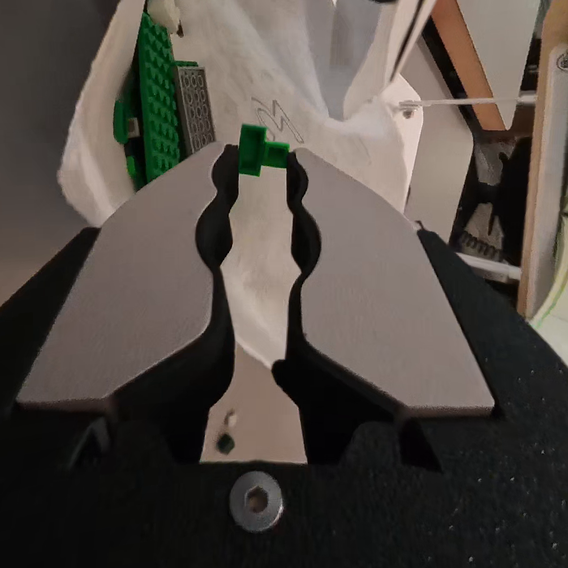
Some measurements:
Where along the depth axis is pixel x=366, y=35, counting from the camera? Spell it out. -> eleven centimetres
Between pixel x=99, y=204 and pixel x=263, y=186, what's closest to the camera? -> pixel x=99, y=204
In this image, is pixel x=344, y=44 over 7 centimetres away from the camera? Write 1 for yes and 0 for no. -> 1
